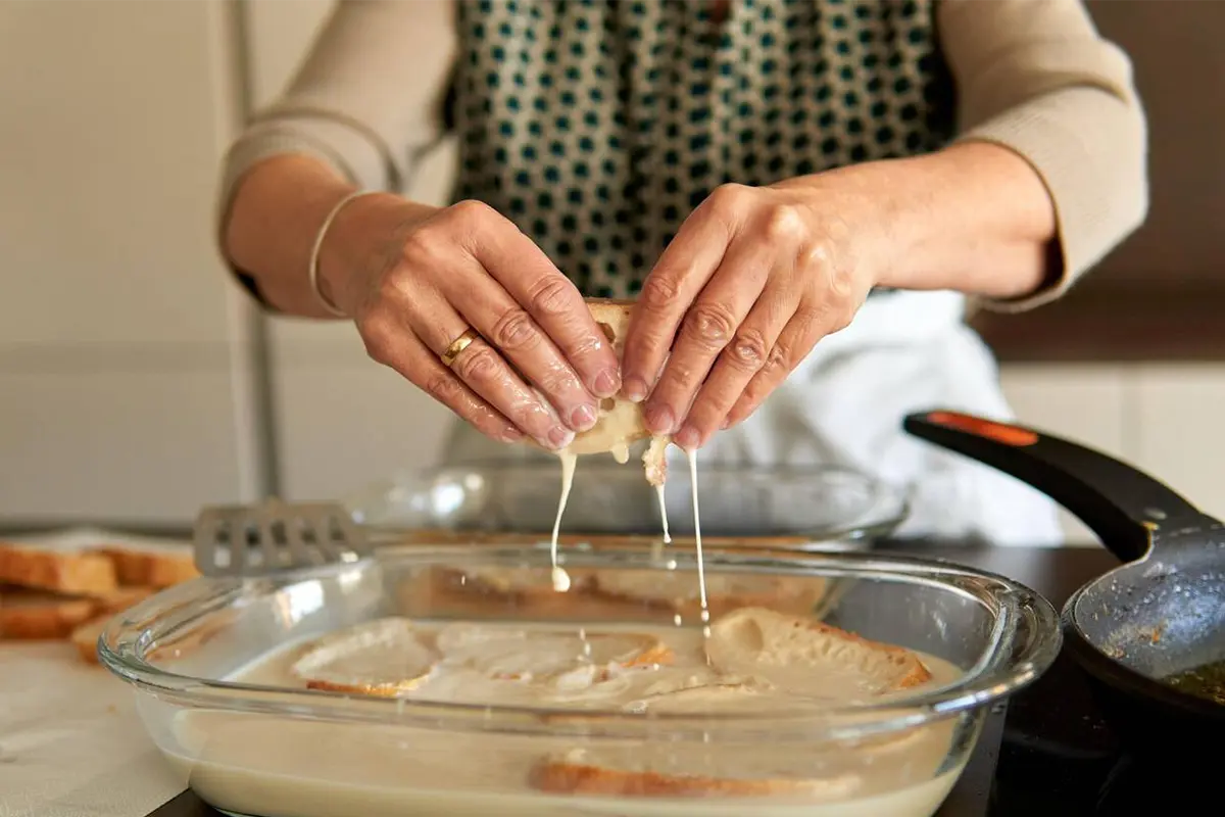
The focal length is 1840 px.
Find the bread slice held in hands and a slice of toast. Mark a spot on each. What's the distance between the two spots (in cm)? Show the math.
Bread slice held in hands: pixel (619, 409), depth ≈ 73.4 cm
Slice of toast: pixel (682, 773), depth ≈ 60.1 cm
Offset in the image plane ≈ 12.1 cm
Depth offset = 73.4 − 60.1 = 13.3 cm
Straight-line distance = √(offset in the image plane² + depth offset²) = √(12.1² + 13.3²) = 18.0 cm
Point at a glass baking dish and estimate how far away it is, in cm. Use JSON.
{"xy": [623, 490], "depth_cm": 103.1}
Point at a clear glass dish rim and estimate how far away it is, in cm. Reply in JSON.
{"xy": [826, 720], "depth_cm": 58.7}
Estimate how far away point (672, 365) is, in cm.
70.9
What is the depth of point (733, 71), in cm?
108.2
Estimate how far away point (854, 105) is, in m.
1.07
